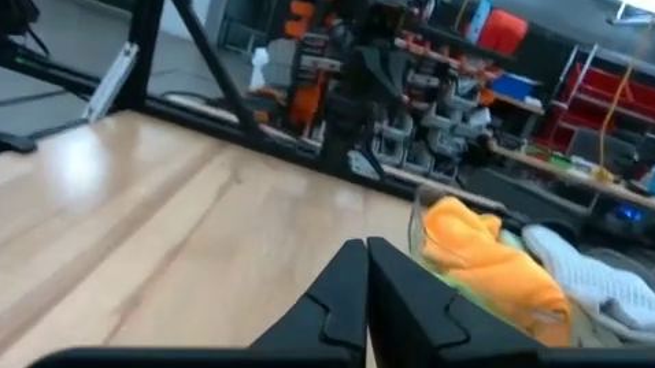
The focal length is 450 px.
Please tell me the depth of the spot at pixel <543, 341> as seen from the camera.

355 millimetres

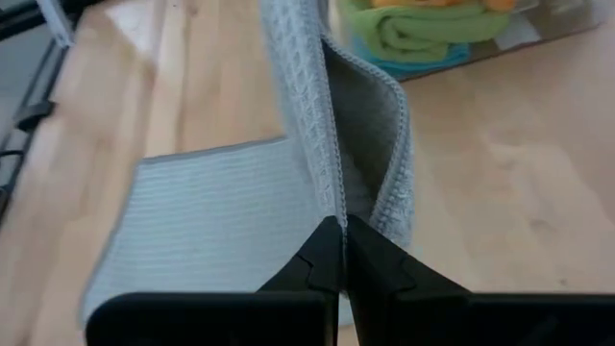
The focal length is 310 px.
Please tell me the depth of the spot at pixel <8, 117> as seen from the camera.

461 millimetres

